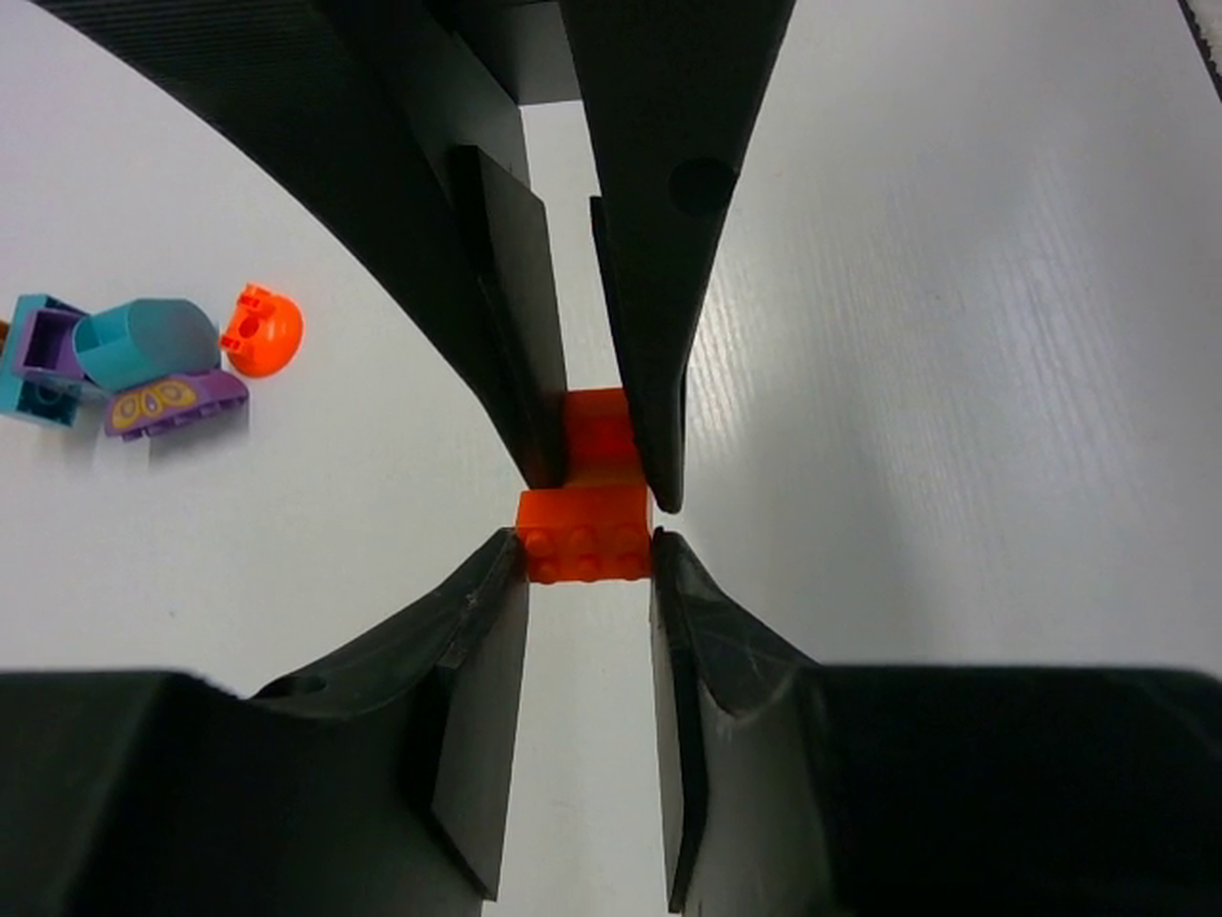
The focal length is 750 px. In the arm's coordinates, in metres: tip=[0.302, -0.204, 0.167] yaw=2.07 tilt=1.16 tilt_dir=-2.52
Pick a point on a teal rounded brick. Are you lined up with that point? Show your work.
Teal rounded brick: at (138, 342)
Where the gripper would land if it went straight down: (586, 550)
Error right in the picture ≈ -0.254 m
Error up in the picture ≈ 0.123 m
Picture right, in the arm's axes = (cos(yaw), sin(yaw)) = (cos(2.07), sin(2.07)) = (-0.479, 0.878)
Picture up, in the arm's axes = (-sin(yaw), cos(yaw)) = (-0.878, -0.479)
Move = error right * picture right + error up * picture up = -0.254 * (-0.479, 0.878) + 0.123 * (-0.878, -0.479) = (0.014, -0.282) m
New position = tip + move = (0.302, -0.204) + (0.014, -0.282) = (0.316, -0.486) m
Length of the move = sqrt(0.014^2 + (-0.282)^2) = 0.282 m
Lined up (within 0.02 m)? 0.282 >= 0.02, so no
